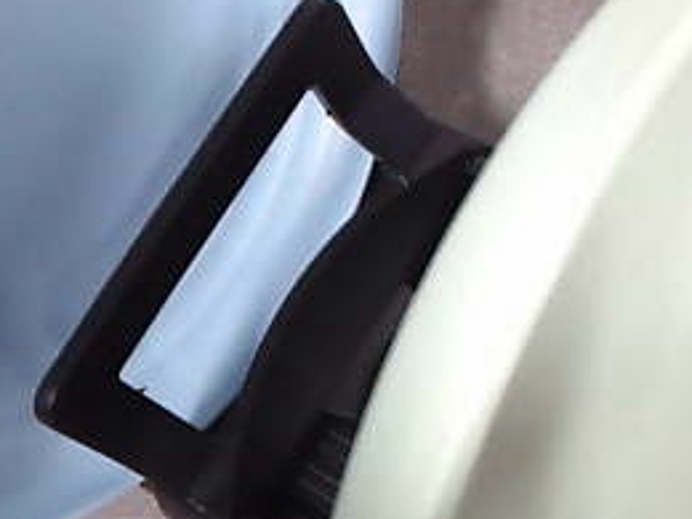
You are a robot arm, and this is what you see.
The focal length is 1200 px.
(1) What's the range from the camera to point [89, 517] (cm)? No need to be exact. Digits only.
Solution: 31
(2) What's the range from the camera to point [323, 176] (cm)? No need to be exact. Digits only.
Solution: 29
(3) What's the range from the camera to point [206, 121] (cm)? No need to be exact. Digits only.
Solution: 27
